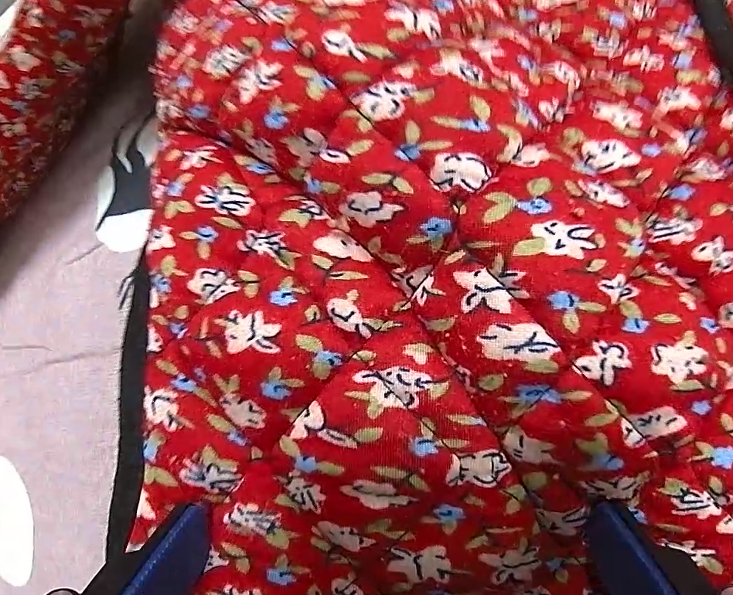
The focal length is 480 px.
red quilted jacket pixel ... column 479, row 279
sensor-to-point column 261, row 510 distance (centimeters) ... 13.0
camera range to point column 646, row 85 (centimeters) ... 15.4
